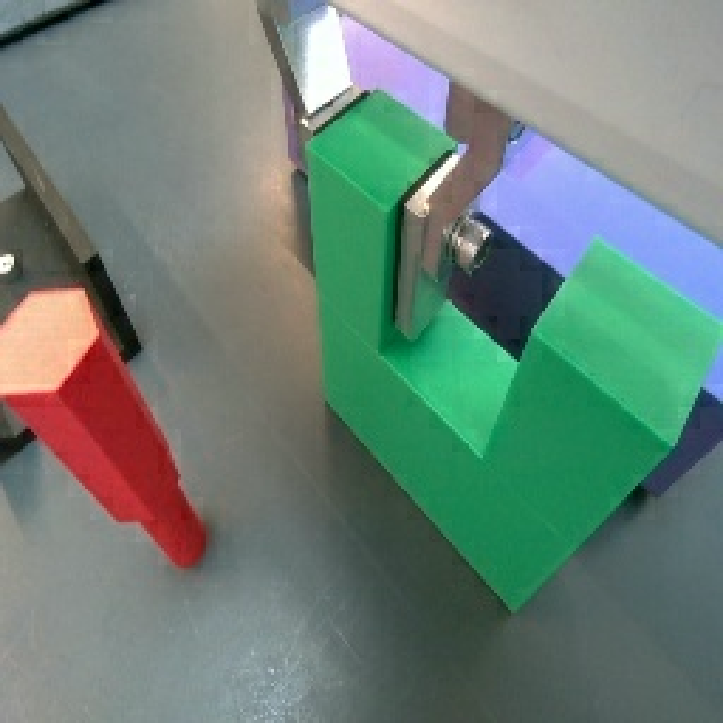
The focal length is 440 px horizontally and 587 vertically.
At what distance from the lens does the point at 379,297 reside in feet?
0.444

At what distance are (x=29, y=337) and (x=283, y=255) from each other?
0.513ft

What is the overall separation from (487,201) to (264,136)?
0.166 metres

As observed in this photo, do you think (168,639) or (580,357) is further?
(168,639)

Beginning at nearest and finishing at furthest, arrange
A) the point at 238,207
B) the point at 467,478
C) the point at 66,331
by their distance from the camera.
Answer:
1. the point at 66,331
2. the point at 467,478
3. the point at 238,207

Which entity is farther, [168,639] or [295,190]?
[295,190]

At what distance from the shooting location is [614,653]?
15.6 centimetres

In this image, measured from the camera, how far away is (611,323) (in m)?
0.098

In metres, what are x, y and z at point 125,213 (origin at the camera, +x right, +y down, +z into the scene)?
(-0.132, -0.064, 0.253)

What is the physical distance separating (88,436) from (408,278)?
0.285 feet

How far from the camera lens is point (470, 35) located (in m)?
0.072

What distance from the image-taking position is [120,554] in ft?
0.556

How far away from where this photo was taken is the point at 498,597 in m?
0.164

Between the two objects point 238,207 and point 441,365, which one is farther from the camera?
point 238,207

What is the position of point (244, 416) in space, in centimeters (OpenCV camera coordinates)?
(-4.9, 1.8, 19.6)

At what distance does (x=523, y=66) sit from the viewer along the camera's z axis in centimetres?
6.8

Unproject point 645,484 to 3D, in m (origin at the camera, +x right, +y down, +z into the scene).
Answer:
(0.118, 0.037, 0.176)

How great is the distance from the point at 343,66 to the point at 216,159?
164 mm

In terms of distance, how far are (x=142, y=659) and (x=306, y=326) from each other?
0.404 ft

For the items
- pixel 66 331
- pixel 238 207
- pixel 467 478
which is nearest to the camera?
pixel 66 331

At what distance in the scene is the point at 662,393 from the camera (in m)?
0.089

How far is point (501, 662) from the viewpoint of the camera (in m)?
0.155

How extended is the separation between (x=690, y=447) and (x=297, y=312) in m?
0.167
